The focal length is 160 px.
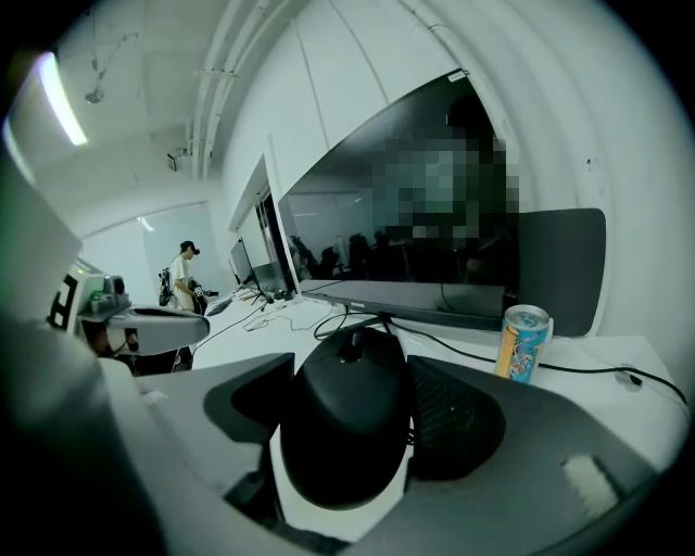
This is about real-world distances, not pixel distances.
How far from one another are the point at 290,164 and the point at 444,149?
86.9 cm

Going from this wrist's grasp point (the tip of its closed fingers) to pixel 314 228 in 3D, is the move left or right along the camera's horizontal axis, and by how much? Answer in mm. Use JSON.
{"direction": "left", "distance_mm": 88}

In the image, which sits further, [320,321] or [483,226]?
[320,321]

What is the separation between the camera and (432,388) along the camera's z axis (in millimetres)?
69

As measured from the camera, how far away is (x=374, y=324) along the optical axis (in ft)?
1.498

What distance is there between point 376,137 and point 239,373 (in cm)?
32.9

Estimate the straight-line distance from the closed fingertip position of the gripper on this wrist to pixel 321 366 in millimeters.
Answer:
18

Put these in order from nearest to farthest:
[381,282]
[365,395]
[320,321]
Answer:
1. [365,395]
2. [381,282]
3. [320,321]

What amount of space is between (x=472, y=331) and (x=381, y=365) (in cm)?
35.2

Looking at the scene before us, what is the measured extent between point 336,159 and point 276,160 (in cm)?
84.2

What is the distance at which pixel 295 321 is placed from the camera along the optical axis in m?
0.641

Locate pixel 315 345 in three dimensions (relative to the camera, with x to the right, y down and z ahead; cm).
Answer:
(-9.9, 20.4, 44.4)

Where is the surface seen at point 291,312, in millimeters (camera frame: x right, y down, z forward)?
(-282, 180, 756)

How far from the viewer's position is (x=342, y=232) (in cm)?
35.3

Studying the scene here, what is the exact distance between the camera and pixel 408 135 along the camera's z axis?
187mm

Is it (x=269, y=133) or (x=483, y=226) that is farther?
(x=269, y=133)

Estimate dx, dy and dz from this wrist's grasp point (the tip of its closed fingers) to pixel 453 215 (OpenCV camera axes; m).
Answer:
(0.145, -0.132, 0.085)

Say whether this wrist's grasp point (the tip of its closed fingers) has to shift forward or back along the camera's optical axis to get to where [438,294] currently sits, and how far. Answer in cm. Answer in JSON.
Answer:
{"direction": "forward", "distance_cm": 13.7}

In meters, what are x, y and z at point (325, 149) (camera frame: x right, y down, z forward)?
(-0.104, -0.525, 0.584)

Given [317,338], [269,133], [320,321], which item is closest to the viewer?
[317,338]

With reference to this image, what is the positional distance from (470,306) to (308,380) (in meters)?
0.240

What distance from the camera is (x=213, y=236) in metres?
2.321

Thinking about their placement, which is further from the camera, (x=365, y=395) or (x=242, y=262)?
(x=242, y=262)

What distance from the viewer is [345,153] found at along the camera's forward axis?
274mm

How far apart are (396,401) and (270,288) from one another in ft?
4.239

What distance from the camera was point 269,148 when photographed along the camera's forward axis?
0.824 m

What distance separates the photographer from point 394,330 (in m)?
0.411
